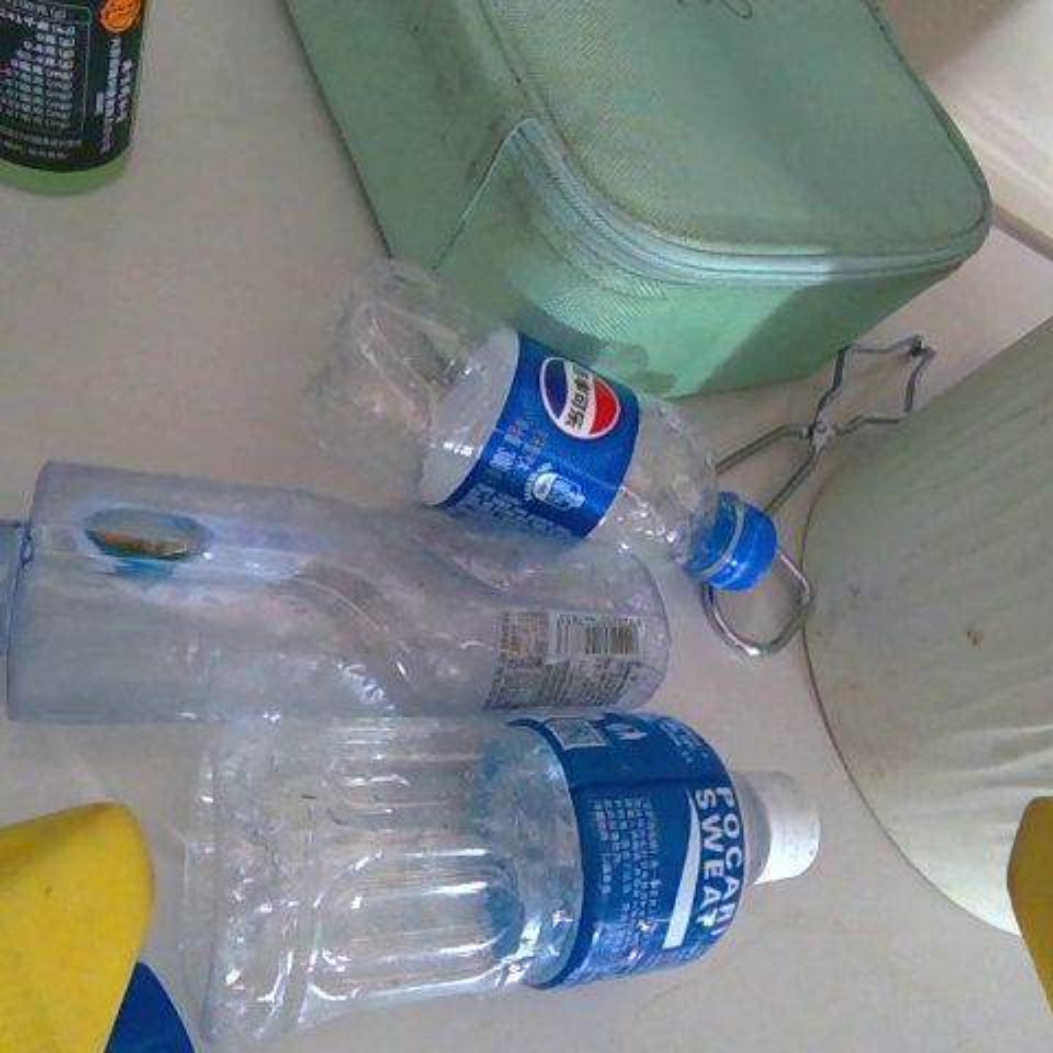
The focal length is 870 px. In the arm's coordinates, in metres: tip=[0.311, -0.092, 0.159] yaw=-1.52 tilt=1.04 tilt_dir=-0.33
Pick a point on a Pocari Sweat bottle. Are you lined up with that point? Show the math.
Pocari Sweat bottle: at (378, 861)
Where the gripper would land if lowered straight down: (329, 901)
Offset right in the image ≈ 0.008 m
Offset up in the image ≈ 0.008 m
Image right, in the arm's axes = (cos(yaw), sin(yaw)) = (cos(-1.52), sin(-1.52)) = (0.051, -0.999)
Image up, in the arm's axes = (-sin(yaw), cos(yaw)) = (0.999, 0.051)
Move = offset right · image right + offset up · image up = 0.008 · (0.051, -0.999) + 0.008 · (0.999, 0.051) = (0.008, -0.008) m
New position = tip + move = (0.311, -0.092) + (0.008, -0.008) = (0.319, -0.100) m
Length of the move = √(0.008² + (-0.008)²) = 0.011 m
Lined up (within 0.02 m)? 0.011 < 0.02, so yes
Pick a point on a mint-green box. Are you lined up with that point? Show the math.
Mint-green box: at (696, 191)
Where the gripper would land if lowered straight down: (329, 901)
Offset right in the image ≈ 0.072 m
Offset up in the image ≈ 0.186 m
Image right, in the arm's axes = (cos(yaw), sin(yaw)) = (cos(-1.52), sin(-1.52)) = (0.051, -0.999)
Image up, in the arm's axes = (-sin(yaw), cos(yaw)) = (0.999, 0.051)
Move = offset right · image right + offset up · image up = 0.072 · (0.051, -0.999) + 0.186 · (0.999, 0.051) = (0.189, -0.062) m
New position = tip + move = (0.311, -0.092) + (0.189, -0.062) = (0.500, -0.154) m
Length of the move = √(0.189² + (-0.062)²) = 0.199 m
Lined up (within 0.02 m)? 0.199 ≥ 0.02, so no
